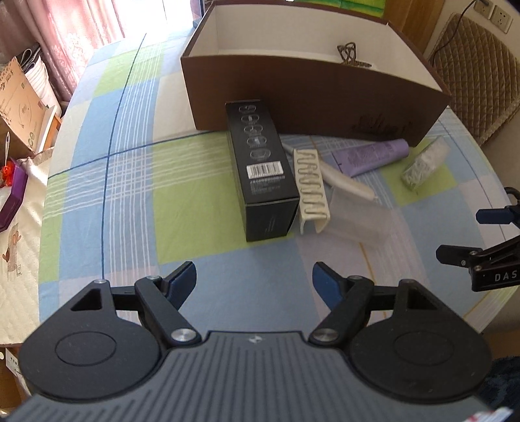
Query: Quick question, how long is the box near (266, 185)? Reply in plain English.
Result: Around 0.146 m, longest side.
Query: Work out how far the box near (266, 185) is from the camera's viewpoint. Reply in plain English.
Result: The depth is 0.194 m.
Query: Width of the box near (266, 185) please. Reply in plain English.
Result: 0.047 m or so.
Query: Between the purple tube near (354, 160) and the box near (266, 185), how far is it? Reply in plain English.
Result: ~0.157 m
